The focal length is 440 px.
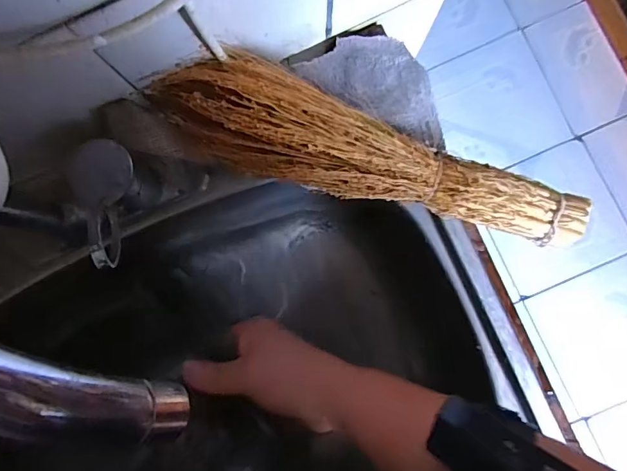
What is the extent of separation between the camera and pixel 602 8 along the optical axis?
1.054 meters

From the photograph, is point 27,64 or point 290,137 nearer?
point 27,64

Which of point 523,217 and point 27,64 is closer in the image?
point 27,64

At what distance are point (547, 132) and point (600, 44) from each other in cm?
22.6

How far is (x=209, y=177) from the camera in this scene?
0.377m

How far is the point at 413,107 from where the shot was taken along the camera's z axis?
35.4 centimetres

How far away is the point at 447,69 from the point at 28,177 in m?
0.987

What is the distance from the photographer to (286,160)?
316mm

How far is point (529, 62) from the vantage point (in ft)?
3.539

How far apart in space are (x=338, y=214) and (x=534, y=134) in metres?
0.801

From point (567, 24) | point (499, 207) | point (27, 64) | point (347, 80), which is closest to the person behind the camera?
point (27, 64)

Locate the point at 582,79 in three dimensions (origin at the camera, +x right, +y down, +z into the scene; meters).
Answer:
(0.626, -0.364, 1.077)

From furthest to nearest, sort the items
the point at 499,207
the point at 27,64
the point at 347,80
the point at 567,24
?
the point at 567,24, the point at 347,80, the point at 499,207, the point at 27,64

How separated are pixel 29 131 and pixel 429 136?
0.292 m

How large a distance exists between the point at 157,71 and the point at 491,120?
955 mm

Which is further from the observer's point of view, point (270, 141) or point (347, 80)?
point (347, 80)

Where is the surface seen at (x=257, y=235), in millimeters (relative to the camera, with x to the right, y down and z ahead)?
(-64, 0, 504)

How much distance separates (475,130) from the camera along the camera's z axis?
1.090 meters

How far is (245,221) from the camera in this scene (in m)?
0.498

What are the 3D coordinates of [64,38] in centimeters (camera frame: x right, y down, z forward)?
(-13.9, -10.9, 23.8)

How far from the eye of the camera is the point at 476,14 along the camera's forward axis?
1066mm

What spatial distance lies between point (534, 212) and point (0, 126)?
0.368 m

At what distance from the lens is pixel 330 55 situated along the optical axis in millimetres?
368
